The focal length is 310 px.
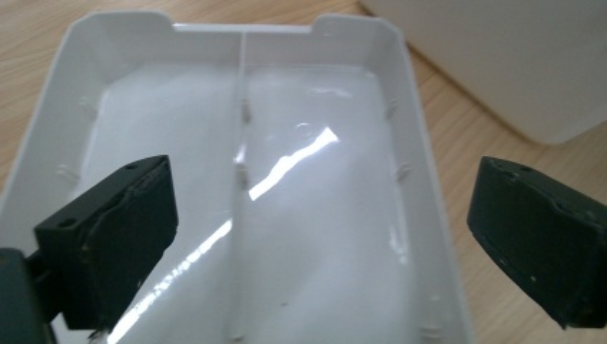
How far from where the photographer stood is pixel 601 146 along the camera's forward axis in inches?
7.13

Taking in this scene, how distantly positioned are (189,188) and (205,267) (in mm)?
40

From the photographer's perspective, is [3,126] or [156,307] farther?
[3,126]

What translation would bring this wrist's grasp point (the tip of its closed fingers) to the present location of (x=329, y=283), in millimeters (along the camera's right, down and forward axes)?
(3, 44, 30)

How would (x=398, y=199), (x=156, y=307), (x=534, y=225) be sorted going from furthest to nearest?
(x=398, y=199)
(x=156, y=307)
(x=534, y=225)

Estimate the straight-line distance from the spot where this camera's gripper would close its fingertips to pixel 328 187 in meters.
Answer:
0.05

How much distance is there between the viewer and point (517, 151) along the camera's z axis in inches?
6.96

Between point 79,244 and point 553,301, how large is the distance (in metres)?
0.10

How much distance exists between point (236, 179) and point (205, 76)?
0.07 meters

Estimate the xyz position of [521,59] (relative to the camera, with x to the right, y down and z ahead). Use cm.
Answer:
(10.5, -5.4, 14.9)

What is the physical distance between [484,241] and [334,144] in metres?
0.10

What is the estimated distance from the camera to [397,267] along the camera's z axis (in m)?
0.15

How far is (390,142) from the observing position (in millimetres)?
175

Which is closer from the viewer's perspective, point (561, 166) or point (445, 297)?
point (445, 297)

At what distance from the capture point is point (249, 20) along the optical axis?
0.675 ft

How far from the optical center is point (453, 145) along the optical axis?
0.577 ft

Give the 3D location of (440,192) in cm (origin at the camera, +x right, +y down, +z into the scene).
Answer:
(7.1, 1.1, 16.2)

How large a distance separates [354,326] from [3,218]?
0.491 feet

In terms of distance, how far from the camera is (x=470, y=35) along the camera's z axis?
16.2 cm

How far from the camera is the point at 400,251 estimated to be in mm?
151

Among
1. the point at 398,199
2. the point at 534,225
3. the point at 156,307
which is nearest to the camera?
the point at 534,225

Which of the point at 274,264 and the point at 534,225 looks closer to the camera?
the point at 534,225

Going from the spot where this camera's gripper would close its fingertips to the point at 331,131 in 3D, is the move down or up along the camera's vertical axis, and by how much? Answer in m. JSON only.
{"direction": "up", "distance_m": 0.031}

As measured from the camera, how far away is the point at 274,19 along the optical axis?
8.17 inches

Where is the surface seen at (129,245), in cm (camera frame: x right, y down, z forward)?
(-4.0, 1.7, 7.1)

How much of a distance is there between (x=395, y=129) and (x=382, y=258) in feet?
0.24

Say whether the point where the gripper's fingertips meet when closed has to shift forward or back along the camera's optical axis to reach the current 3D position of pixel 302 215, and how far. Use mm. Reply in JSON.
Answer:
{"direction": "forward", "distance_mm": 42}
